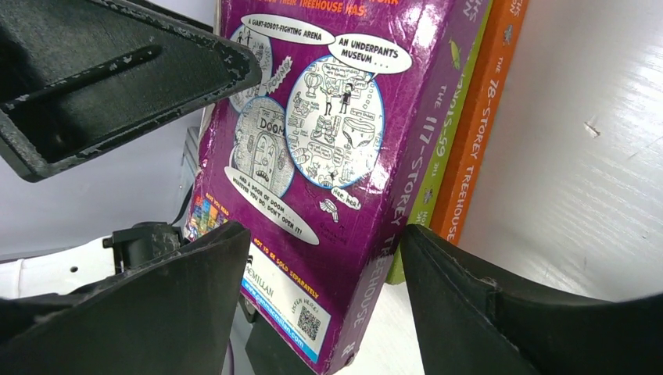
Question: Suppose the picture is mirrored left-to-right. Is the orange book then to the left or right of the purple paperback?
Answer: left

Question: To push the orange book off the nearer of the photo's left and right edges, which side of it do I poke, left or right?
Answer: left

